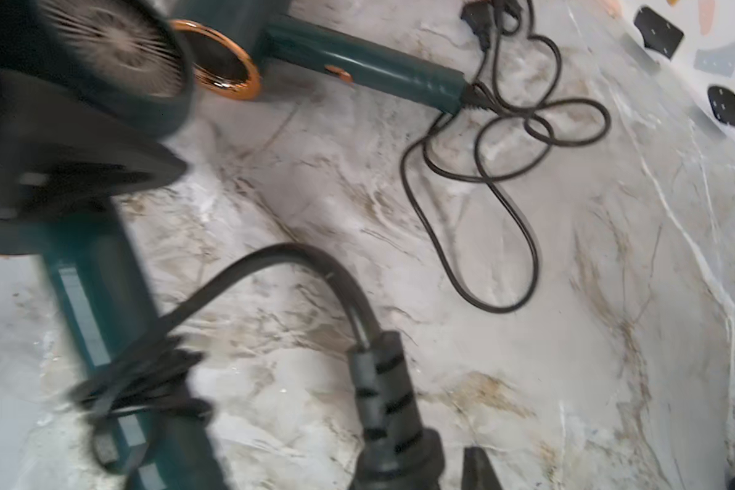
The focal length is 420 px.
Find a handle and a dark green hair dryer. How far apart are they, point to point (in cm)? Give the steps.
Handle: pixel (332, 53), depth ≈ 33.4 cm
Dark green hair dryer: pixel (237, 27), depth ≈ 30.6 cm
Difference across the image ≈ 6.4 cm
Depth difference = 33.4 − 30.6 = 2.8 cm
Distance = √(difference across the image² + depth difference²) = √(6.4² + 2.8²) = 7.0 cm
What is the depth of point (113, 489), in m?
0.264
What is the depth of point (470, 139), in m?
0.373
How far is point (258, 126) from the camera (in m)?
0.354
